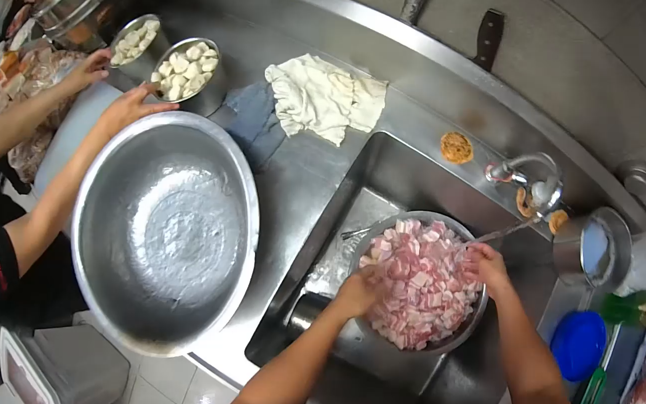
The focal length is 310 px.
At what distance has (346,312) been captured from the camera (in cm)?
51.5

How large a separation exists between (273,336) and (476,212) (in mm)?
656

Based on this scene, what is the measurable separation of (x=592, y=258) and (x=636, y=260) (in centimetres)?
11.0

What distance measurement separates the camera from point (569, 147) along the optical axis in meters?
0.426

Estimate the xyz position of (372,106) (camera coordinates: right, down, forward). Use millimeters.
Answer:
(95, -195, 602)

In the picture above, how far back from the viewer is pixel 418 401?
29.69 inches

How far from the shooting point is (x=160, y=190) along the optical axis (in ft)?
1.875

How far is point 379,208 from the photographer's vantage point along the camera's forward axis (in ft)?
2.976

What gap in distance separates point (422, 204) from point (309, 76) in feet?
1.594

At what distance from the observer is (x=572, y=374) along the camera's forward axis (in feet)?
1.419

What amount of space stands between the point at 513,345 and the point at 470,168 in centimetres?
35.8

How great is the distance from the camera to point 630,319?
39.6 cm

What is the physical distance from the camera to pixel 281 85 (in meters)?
0.581

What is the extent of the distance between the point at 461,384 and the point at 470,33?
89.0 centimetres

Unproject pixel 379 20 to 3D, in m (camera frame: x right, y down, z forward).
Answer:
(0.086, -0.319, 0.467)

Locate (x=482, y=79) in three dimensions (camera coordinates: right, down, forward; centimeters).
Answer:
(26.0, -21.3, 44.1)

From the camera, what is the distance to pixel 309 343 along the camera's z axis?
1.483 feet
